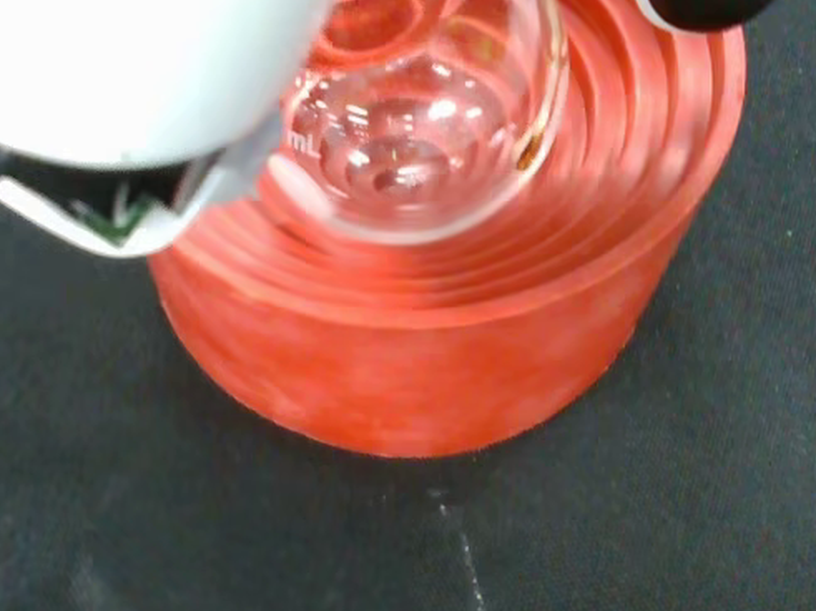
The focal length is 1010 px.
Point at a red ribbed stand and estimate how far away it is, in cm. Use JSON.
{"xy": [436, 349], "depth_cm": 13.2}
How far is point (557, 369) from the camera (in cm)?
14.8
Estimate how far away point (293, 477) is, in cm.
17.0
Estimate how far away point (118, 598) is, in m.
0.164
